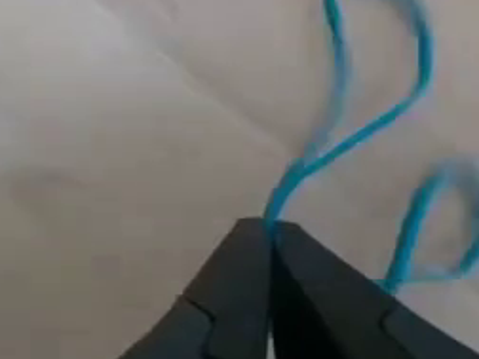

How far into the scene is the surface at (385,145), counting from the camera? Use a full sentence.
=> From where the picture was taken, the surface at (385,145) is about 140 mm away.
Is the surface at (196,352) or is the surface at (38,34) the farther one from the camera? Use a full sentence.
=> Between the surface at (196,352) and the surface at (38,34), the object deeper in the scene is the surface at (38,34).
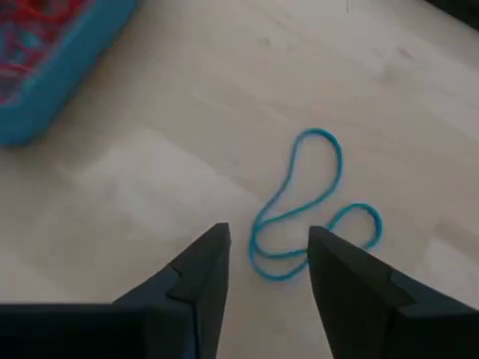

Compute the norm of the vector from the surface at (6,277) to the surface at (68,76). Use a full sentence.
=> The real-world distance between the surface at (6,277) and the surface at (68,76) is approximately 109 mm.
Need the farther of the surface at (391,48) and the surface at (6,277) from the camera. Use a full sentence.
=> Between the surface at (6,277) and the surface at (391,48), the one that lies farther from the camera is the surface at (391,48).
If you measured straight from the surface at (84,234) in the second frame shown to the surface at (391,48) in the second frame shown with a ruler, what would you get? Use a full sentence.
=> The 3D distance between the surface at (84,234) in the second frame shown and the surface at (391,48) in the second frame shown comes to 206 mm.
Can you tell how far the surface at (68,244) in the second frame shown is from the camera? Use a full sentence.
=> The surface at (68,244) in the second frame shown sits 170 mm from the camera.
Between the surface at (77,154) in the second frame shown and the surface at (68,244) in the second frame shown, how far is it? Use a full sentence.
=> A string stretched from the surface at (68,244) in the second frame shown to the surface at (77,154) in the second frame shown would measure 48 mm.
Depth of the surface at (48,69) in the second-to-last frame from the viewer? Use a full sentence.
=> The surface at (48,69) in the second-to-last frame has a depth from the camera of 128 mm.
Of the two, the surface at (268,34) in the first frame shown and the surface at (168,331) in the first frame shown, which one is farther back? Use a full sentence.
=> Of the pair the surface at (268,34) in the first frame shown and the surface at (168,331) in the first frame shown, the one farther out is the surface at (268,34) in the first frame shown.
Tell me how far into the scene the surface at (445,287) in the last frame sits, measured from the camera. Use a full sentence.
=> The scene depth at the surface at (445,287) in the last frame is 170 mm.
